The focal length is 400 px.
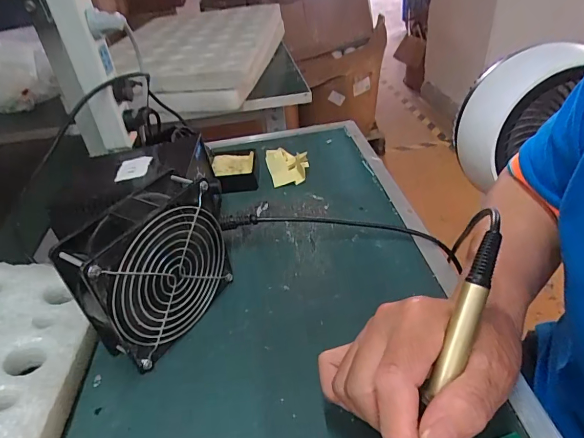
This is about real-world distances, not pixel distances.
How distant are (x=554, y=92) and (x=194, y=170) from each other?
1.639 feet

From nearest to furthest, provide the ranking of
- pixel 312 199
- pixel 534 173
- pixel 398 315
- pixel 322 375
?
pixel 398 315
pixel 322 375
pixel 534 173
pixel 312 199

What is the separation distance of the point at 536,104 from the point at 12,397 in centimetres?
66.8

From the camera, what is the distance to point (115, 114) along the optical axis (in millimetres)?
531

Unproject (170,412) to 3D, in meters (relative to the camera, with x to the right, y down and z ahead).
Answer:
(-0.089, 0.143, 0.293)

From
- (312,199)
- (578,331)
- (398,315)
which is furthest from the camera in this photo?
(312,199)

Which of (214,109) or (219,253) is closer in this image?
(219,253)

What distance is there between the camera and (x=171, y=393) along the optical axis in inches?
12.01

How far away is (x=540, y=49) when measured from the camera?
1.925 ft

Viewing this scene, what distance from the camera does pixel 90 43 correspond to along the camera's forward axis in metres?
0.484

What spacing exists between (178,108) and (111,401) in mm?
550

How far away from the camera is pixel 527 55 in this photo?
0.594 m

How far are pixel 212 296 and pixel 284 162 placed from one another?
248mm

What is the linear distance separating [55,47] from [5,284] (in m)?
0.297

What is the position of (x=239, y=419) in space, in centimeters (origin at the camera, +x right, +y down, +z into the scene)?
(-3.8, 14.4, 28.5)

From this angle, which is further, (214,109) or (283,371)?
(214,109)

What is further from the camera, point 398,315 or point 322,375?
point 322,375

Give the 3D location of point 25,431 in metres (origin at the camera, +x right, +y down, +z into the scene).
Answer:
(-0.166, 0.133, 0.249)

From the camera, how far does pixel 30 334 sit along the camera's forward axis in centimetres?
30.8

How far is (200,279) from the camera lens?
0.342m

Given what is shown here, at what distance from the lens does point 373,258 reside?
0.400 metres

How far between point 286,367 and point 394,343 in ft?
0.456

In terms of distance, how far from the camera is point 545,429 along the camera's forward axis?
0.838 ft
